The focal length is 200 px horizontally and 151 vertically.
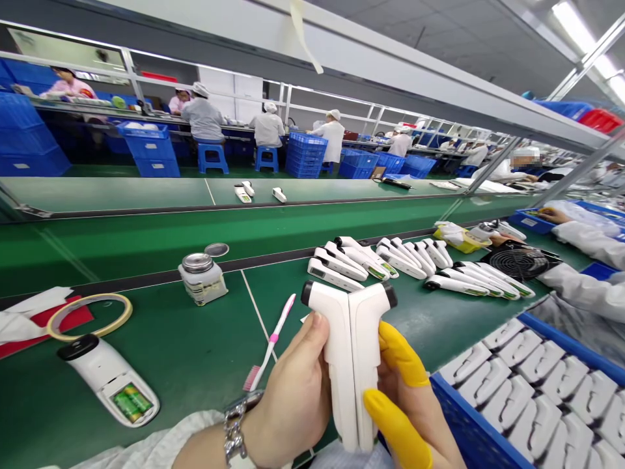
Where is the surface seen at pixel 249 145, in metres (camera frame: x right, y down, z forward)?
(-1.118, -2.104, 3.660)

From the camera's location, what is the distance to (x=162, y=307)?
1.138 ft

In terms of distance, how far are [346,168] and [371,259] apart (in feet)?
12.663

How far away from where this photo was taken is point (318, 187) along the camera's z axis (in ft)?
3.657

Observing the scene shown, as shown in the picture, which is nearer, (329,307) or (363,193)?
(329,307)

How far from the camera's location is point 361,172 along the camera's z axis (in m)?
3.813

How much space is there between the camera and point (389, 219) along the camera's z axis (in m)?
1.286

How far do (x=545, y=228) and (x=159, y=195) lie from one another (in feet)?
5.372

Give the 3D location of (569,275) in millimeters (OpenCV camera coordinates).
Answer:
(714, 153, 568)

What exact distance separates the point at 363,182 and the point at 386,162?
315.0cm

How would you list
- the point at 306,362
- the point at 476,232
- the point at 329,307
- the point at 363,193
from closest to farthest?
the point at 306,362, the point at 329,307, the point at 476,232, the point at 363,193

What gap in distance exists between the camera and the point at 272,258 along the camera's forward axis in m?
0.478

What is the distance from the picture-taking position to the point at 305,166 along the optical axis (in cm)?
322.6

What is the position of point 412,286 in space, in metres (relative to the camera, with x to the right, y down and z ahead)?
(0.246, 0.168, 0.498)

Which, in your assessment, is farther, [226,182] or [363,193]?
[363,193]

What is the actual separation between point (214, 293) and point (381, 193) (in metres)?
1.167

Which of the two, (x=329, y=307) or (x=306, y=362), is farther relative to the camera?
(x=329, y=307)

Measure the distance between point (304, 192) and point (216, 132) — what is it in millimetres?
2475

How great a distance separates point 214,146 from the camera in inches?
102.29

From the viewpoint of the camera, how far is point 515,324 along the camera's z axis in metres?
0.552

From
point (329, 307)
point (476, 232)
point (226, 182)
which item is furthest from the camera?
point (226, 182)

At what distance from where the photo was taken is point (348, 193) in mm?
1157

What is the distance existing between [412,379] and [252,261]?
0.382m
